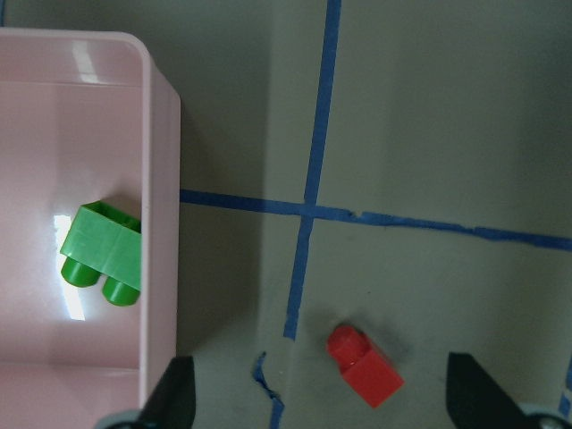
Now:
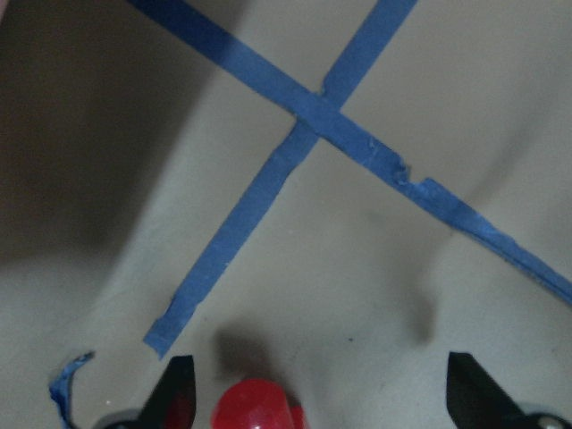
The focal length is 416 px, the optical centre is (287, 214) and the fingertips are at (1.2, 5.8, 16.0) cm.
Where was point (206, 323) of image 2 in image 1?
[305, 315]
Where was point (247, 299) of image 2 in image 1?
[317, 296]
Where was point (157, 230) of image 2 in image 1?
[268, 285]
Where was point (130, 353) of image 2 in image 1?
[280, 344]
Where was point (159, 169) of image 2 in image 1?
[258, 260]
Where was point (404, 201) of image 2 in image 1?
[359, 225]
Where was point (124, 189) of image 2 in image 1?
[248, 275]
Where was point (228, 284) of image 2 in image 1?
[306, 294]
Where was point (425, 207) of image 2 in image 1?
[369, 223]
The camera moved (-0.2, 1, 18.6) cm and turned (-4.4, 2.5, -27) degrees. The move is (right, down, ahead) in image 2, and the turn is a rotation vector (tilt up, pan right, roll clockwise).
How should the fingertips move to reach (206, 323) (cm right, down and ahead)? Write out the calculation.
Same point in image 1: (305, 315)
Lens distortion: small
Without the rotation = (305, 315) rotated by (4.4, -2.5, 27) degrees = (248, 276)
Disparity in y = 276 - 323 = -47 px
Pixels from centre = 276 - 214 = 62 px
Depth = (focal length · move down - pixels from centre · move ahead) / disparity = (416 · 1 - 62 · 18.6) / (-47) = (416 - 1153.2) / (-47) = -737.2 / (-47) = 15.7 cm
Right of the camera = (x - centre x) · depth / focal length = (206 - 287) · 15.7 / 416 = -3.1 cm
Down from the camera = (y - centre y) · depth / focal length = (323 - 214) · 15.7 / 416 = 4.1 cm
From the fingertips = (right, down, depth) - fingertips = (-3.1, 4.1, 15.7) - (1.2, 5.8, 16.0) = (-4.3, -1.7, -0.3) cm
If I closed now, would that point be between the fingertips? no
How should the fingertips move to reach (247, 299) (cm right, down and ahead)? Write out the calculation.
Same point in image 1: (317, 296)
Lens distortion: small
Without the rotation = (317, 296) rotated by (4.4, -2.5, 27) degrees = (267, 265)
Disparity in y = 265 - 299 = -34 px
Pixels from centre = 265 - 214 = 51 px
Depth = (focal length · move down - pixels from centre · move ahead) / disparity = (416 · 1 - 51 · 18.6) / (-34) = (416 - 948.6) / (-34) = -532.6 / (-34) = 15.7 cm
Right of the camera = (x - centre x) · depth / focal length = (247 - 287) · 15.7 / 416 = -1.5 cm
Down from the camera = (y - centre y) · depth / focal length = (299 - 214) · 15.7 / 416 = 3.2 cm
From the fingertips = (right, down, depth) - fingertips = (-1.5, 3.2, 15.7) - (1.2, 5.8, 16.0) = (-2.7, -2.6, -0.3) cm
If I closed now, would that point be between the fingertips? no
